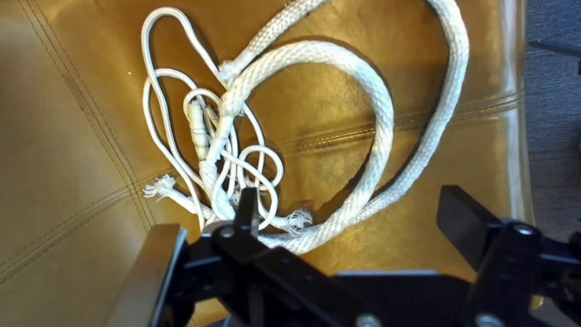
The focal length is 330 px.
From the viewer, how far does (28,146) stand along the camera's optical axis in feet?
0.97

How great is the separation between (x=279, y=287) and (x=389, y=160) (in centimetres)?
26.5

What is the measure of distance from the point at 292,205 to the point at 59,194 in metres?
0.23

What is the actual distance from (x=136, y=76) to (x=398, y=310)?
33.0cm

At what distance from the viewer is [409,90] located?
29.5 cm

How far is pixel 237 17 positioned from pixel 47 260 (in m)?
0.28

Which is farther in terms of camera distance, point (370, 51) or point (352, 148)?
point (352, 148)

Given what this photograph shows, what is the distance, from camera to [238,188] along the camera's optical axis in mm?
375

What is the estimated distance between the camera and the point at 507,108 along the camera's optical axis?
29.1cm

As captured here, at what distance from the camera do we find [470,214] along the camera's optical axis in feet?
0.44

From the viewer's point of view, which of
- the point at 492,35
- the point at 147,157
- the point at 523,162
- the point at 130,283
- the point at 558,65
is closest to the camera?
the point at 130,283

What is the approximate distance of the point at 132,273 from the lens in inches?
3.69

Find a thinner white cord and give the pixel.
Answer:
[146, 43]

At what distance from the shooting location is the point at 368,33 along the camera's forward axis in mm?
280

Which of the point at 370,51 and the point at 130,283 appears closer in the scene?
the point at 130,283

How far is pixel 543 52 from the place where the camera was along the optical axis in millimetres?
906

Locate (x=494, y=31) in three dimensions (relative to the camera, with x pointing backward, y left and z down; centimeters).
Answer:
(-26.6, -16.3, -10.6)

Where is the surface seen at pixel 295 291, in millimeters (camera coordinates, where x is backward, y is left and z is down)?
(-81, -1, 31)

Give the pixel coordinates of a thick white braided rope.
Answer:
(384, 113)
